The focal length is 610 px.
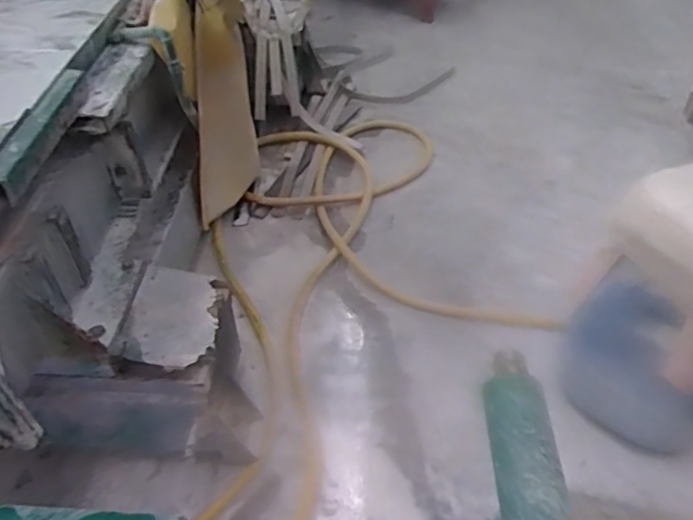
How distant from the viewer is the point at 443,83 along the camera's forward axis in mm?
2596

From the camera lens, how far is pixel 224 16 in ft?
4.899

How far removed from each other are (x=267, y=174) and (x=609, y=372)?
4.372ft

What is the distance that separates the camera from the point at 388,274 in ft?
6.215

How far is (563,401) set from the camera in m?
1.518

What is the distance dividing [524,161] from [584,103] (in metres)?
0.396

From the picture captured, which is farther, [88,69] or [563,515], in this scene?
[88,69]

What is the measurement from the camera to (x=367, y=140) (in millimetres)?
2394

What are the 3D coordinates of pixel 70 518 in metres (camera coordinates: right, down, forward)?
(-0.324, 0.304, 0.711)

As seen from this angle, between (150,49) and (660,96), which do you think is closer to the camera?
(150,49)

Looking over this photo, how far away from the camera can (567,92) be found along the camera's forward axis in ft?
7.937

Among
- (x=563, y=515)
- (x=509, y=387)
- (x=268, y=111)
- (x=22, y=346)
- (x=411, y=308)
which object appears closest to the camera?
(x=563, y=515)

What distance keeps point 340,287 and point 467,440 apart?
606mm

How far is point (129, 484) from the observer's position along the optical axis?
1.422 meters

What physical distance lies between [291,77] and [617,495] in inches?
65.57

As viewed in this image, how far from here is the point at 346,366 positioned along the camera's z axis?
65.75 inches

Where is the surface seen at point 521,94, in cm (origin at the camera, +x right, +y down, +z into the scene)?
(71.5, -67.7, 247.6)

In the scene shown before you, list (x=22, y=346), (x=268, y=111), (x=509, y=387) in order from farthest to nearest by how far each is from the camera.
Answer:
(x=268, y=111), (x=22, y=346), (x=509, y=387)

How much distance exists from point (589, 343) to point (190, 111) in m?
1.173

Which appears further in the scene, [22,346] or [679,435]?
[679,435]

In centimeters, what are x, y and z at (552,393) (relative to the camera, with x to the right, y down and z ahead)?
(52.1, 33.6, 152.8)

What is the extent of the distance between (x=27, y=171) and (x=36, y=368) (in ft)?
1.334

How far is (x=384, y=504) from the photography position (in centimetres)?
138.7
